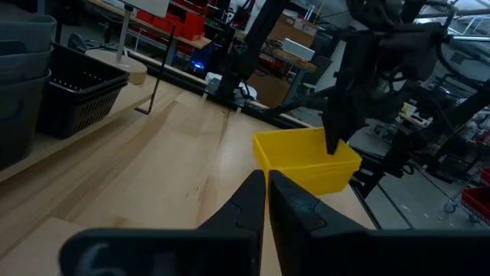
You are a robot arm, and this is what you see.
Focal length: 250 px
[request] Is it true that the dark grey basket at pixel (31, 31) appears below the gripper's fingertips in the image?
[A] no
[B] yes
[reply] A
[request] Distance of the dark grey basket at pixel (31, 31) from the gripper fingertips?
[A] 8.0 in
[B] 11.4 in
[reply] A
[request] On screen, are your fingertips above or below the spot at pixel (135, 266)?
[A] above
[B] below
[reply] A
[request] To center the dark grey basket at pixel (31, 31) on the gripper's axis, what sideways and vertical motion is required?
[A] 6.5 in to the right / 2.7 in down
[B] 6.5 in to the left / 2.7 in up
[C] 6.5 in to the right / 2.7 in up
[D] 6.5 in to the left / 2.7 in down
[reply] B
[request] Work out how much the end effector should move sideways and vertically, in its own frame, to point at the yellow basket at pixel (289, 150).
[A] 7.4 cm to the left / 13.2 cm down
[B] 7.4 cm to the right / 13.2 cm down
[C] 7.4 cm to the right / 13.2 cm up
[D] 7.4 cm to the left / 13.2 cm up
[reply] B
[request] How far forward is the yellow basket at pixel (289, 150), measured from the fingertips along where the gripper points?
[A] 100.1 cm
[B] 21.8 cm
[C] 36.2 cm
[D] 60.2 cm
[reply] C
